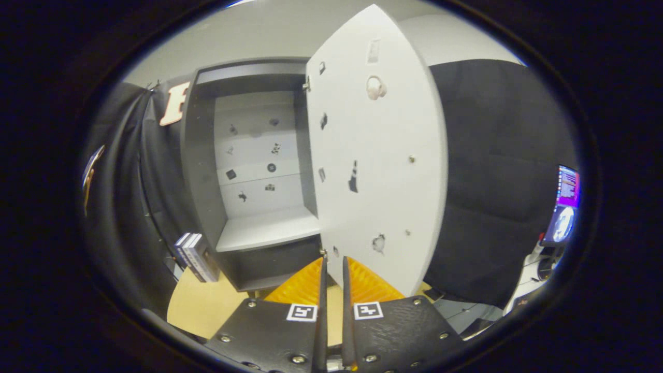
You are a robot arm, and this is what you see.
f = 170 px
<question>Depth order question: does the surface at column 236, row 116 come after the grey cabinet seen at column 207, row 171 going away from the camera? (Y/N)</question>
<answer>Y.</answer>
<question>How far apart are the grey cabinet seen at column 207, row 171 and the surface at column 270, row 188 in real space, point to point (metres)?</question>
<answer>Around 0.314 metres.</answer>
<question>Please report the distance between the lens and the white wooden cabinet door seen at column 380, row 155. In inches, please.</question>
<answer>Around 9.7 inches.</answer>
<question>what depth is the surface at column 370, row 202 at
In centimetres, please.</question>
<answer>I'd estimate 29.3 centimetres.</answer>
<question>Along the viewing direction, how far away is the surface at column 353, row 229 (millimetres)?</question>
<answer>Maybe 362 millimetres.</answer>
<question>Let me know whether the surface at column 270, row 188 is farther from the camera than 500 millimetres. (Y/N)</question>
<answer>Y.</answer>
